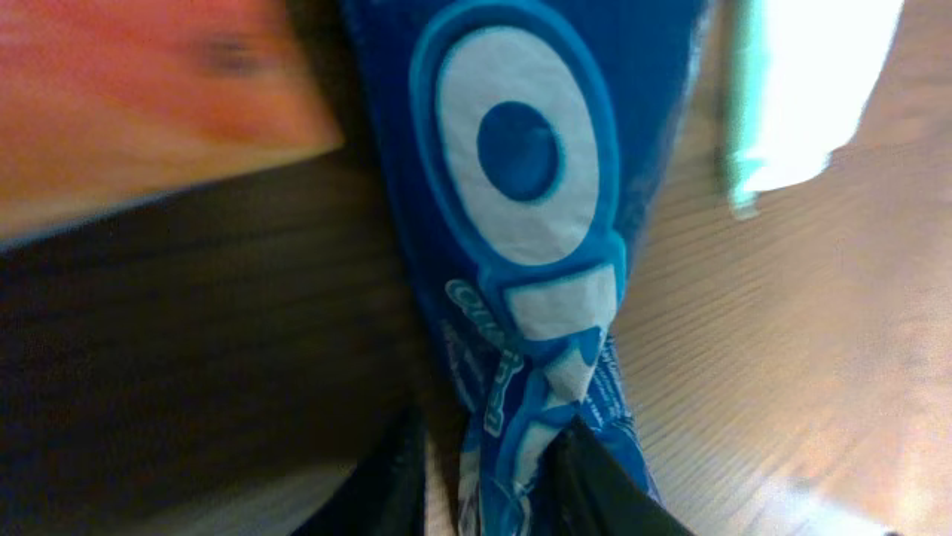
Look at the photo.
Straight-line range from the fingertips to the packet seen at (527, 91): 2.6 inches.
